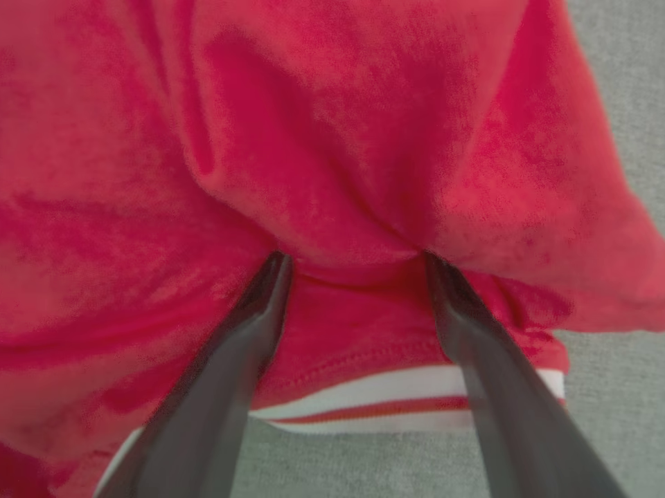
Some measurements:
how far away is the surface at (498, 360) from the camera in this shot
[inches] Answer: About 2.7 in
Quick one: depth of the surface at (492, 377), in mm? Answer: About 68 mm
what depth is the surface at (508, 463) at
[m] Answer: About 0.058 m
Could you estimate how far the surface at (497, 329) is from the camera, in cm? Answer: About 7.4 cm
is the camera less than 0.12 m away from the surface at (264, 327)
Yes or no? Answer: Yes
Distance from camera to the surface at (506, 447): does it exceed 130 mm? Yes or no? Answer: No
